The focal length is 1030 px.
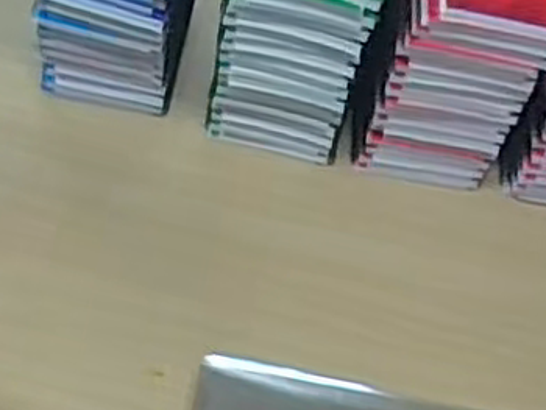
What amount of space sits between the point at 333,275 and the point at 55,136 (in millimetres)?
238

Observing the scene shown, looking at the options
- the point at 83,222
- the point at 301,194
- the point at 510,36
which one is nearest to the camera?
the point at 510,36

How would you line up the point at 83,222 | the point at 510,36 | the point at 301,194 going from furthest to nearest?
the point at 301,194, the point at 83,222, the point at 510,36

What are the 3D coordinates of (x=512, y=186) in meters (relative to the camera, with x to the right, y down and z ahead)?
(0.177, -0.014, 0.782)

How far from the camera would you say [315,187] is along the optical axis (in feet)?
2.688

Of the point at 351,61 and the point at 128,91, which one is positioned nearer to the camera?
the point at 351,61

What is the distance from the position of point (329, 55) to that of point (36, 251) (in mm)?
234

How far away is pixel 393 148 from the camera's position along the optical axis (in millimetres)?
755

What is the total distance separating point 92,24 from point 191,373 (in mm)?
248

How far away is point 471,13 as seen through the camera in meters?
0.640

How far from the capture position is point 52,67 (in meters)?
0.760

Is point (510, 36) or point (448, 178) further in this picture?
point (448, 178)

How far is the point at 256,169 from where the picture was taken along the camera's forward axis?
0.805 metres

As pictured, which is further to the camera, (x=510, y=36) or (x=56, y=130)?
(x=56, y=130)

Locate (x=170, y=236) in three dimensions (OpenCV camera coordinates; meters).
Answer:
(-0.075, 0.023, 0.755)

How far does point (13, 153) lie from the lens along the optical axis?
75.8cm

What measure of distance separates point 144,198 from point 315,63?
171 mm

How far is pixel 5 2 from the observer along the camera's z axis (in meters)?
0.856

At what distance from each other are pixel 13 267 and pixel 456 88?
12.35 inches

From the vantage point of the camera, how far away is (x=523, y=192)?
2.556 feet

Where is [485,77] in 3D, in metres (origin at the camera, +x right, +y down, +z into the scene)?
(0.137, -0.083, 0.681)

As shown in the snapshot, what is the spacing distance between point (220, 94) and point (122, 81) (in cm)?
7.8

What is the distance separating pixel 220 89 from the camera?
71.4 cm
